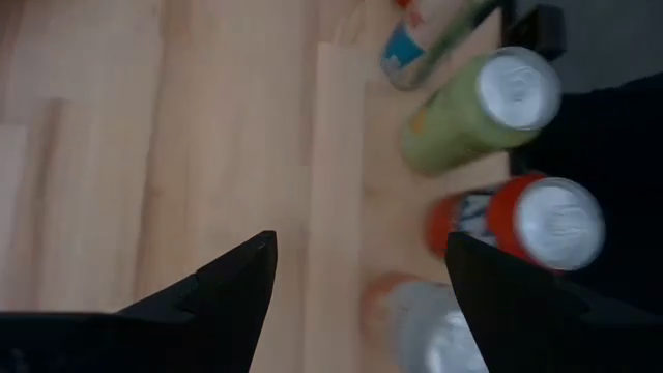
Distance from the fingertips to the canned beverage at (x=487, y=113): 0.141 metres.
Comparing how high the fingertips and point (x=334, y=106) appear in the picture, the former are lower.
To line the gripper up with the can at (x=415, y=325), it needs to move 0.034 metres right.
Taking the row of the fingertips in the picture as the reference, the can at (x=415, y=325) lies below it.
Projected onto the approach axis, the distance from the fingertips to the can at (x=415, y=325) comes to 0.048 metres.
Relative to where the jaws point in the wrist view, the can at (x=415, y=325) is 0.076 metres down.
